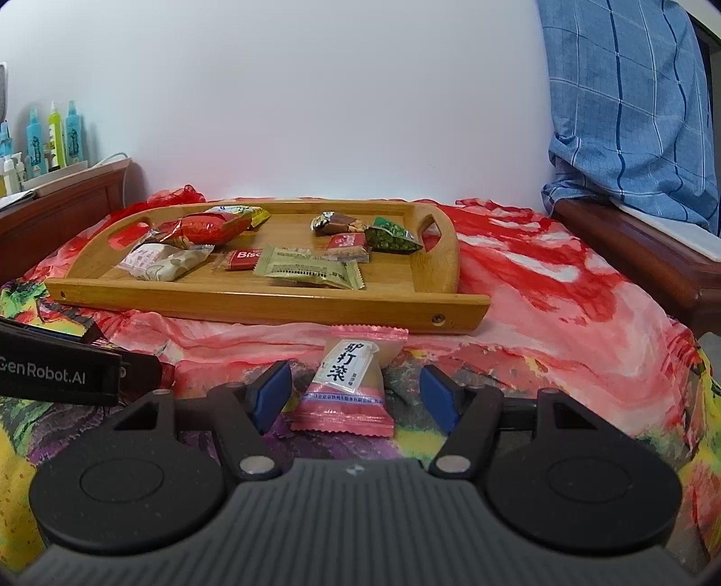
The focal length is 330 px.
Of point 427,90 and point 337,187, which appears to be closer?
point 427,90

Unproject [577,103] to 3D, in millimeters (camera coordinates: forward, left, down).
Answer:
(457, -413, -342)

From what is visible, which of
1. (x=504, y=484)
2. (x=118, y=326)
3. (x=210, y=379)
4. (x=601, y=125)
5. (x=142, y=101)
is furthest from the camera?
(x=142, y=101)

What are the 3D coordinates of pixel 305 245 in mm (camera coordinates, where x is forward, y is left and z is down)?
(322, 49, -40)

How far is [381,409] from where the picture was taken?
142mm

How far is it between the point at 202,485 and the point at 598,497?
7.0cm

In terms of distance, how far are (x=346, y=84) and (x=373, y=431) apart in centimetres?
62.7

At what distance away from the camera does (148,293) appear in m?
0.209

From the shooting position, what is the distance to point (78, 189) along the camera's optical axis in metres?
0.481

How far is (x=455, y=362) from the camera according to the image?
184 mm

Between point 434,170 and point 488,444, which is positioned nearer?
point 488,444

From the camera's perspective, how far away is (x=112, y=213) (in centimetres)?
59.0

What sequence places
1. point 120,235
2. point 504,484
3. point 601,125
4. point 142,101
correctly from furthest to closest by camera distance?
1. point 142,101
2. point 601,125
3. point 120,235
4. point 504,484

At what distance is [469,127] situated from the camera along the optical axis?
0.580 meters

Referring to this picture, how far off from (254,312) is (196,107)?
642 mm

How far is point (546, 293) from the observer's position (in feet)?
0.851

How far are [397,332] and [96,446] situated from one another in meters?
0.148

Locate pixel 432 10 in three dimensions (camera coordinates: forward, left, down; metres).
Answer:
(0.474, -0.148, -0.534)

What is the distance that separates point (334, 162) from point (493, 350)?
1.809ft

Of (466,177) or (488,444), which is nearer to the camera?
(488,444)

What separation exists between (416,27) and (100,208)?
0.751m

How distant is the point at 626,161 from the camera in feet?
1.471

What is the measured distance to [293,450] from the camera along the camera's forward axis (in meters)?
0.133
